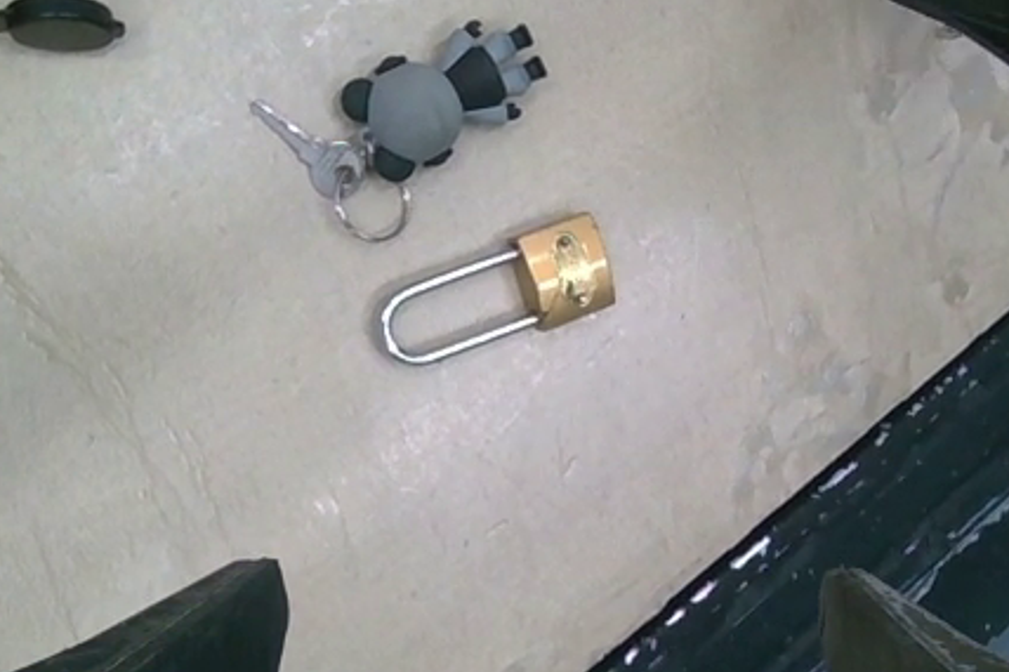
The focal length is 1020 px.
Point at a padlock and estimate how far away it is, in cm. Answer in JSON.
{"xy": [555, 255], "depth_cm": 30.6}
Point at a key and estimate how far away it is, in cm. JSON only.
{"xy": [333, 156], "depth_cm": 28.0}
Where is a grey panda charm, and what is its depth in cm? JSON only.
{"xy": [409, 102], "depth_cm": 27.6}
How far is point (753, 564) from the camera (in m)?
0.366
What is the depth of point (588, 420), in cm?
33.1
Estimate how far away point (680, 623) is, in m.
0.356
